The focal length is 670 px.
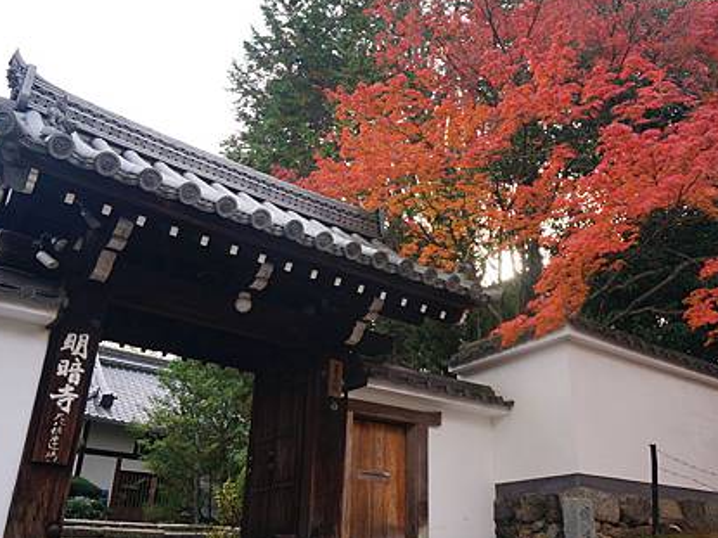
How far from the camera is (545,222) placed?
12684mm

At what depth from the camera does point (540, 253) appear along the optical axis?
44.6ft

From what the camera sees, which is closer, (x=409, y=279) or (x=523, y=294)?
(x=409, y=279)

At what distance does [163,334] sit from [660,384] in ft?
23.3

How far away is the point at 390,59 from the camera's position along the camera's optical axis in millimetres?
15740

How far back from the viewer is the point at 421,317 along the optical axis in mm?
7643

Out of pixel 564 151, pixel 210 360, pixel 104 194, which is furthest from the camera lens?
pixel 564 151

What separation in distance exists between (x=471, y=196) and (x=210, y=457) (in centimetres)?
824

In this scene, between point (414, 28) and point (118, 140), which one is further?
point (414, 28)

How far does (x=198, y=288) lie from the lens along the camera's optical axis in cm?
703

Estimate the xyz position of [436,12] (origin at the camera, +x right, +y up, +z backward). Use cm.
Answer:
(194, 637, -1643)

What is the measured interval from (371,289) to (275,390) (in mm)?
2154

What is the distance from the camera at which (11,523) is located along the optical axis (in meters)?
5.75

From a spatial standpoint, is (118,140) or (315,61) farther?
(315,61)

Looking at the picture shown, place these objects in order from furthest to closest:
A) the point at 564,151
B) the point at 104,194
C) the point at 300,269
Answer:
the point at 564,151 > the point at 300,269 > the point at 104,194

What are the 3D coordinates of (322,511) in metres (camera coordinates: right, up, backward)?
(-0.37, -2.57, -7.32)

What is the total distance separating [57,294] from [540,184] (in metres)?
9.12

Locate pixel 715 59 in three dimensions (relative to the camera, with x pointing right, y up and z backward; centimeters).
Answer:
(754, 443, -1357)

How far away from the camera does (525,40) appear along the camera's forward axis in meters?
14.3

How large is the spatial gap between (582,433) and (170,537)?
8.02 m

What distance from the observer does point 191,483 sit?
16200 mm

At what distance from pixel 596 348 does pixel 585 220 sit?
8.45 ft

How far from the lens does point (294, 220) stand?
6.41 m
